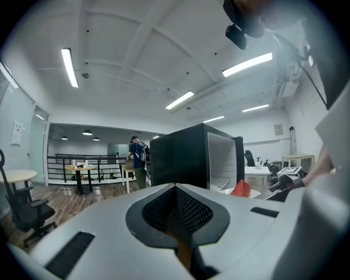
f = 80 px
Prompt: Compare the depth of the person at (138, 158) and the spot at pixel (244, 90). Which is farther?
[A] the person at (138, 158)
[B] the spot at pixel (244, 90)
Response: [B]

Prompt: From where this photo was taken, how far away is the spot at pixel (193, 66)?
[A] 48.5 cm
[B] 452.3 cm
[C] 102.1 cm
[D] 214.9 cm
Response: [D]

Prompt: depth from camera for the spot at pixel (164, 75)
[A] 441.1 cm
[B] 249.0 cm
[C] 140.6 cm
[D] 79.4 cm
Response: [B]

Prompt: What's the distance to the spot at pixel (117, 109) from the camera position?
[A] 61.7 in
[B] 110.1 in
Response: [B]

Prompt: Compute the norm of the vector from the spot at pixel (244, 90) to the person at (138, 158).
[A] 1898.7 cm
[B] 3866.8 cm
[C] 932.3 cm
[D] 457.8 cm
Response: [D]

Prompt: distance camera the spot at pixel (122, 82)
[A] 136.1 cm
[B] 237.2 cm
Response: [B]

